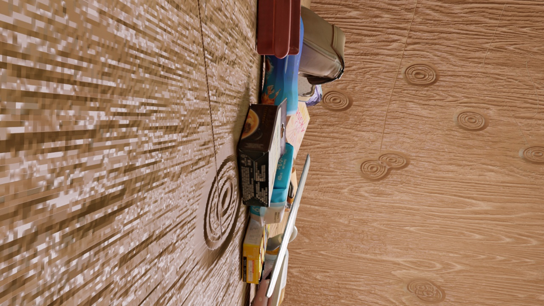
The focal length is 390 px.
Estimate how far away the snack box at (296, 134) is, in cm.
91.4
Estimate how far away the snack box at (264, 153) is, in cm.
57.6
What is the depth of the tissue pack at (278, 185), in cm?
67.6
